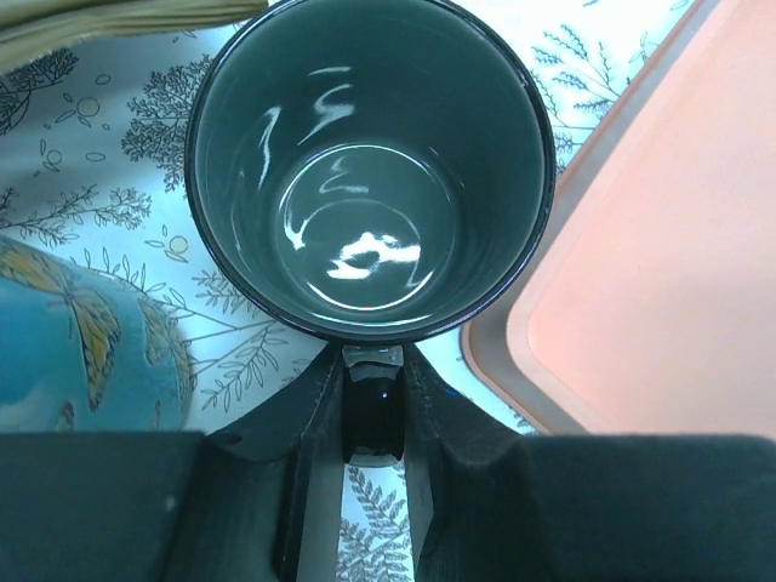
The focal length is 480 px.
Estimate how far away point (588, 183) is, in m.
0.175
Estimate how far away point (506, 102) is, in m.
0.125
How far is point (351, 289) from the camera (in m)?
0.154
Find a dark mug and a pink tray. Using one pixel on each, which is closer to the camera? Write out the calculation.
Dark mug: at (370, 170), depth: about 15.8 cm
Pink tray: at (655, 303), depth: about 19.2 cm
Compare the depths: 15.8 < 19.2
Closer: dark mug
